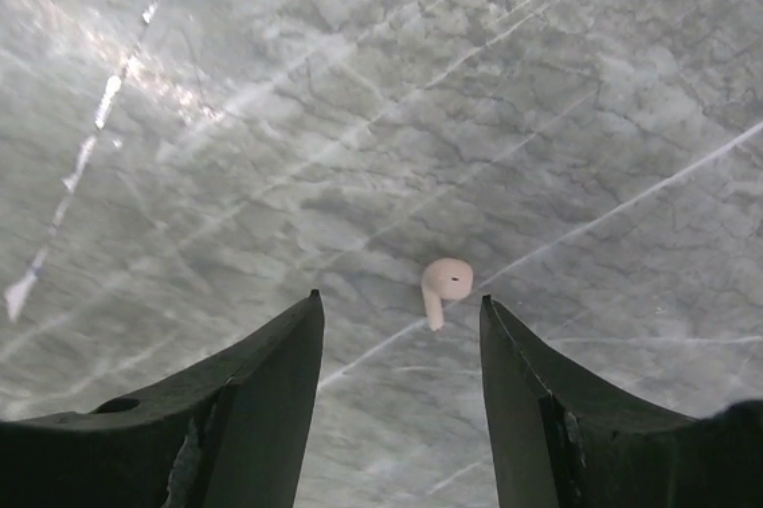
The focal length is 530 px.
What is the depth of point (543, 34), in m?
0.169
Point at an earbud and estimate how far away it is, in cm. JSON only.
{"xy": [447, 280], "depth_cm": 19.9}
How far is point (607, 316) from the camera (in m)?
0.210
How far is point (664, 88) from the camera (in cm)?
17.6
